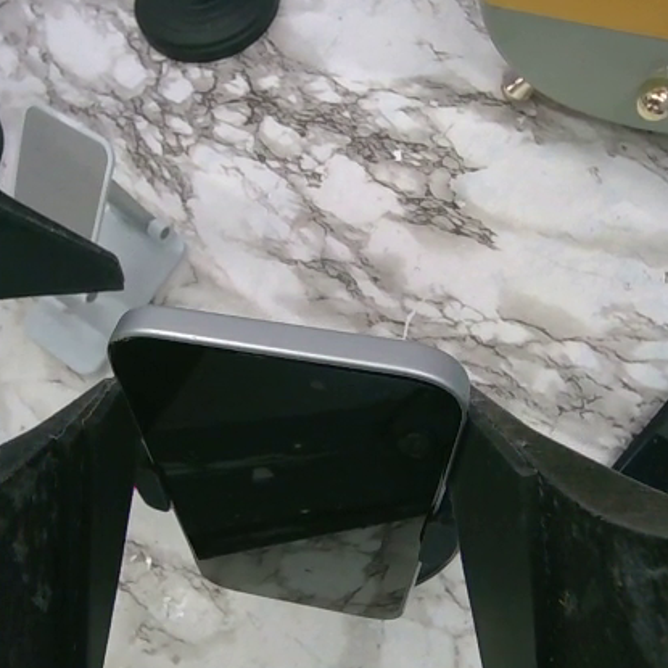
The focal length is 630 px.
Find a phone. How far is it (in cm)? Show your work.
Position in the image: (301, 445)
Edge pixels: (143, 444), (442, 487)
Size in pixels = √((442 − 143)² + (487 − 444)²) = 302 px
Physical size ≈ 6.8 cm
Distance from the camera = focal length × physical size ÷ size in pixels = 630 × 6.8 ÷ 302 = 14.2 cm
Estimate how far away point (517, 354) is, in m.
0.375
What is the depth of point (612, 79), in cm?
35.9
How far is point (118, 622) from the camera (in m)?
0.357
